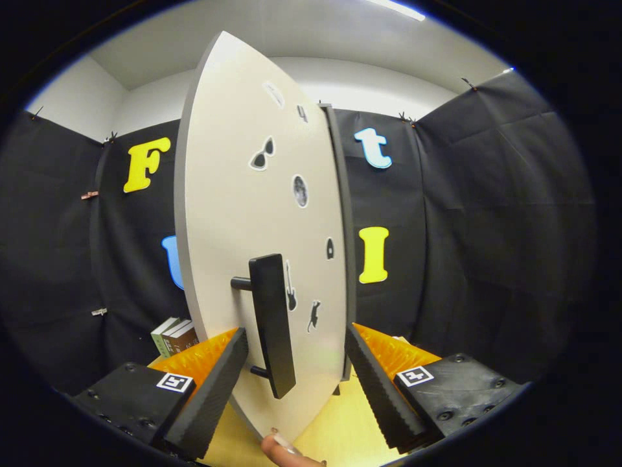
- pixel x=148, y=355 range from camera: 30.0 in
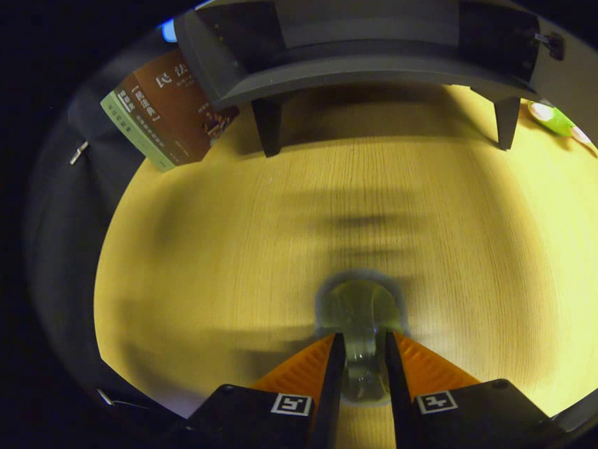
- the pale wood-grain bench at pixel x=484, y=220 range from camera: 5.9 in
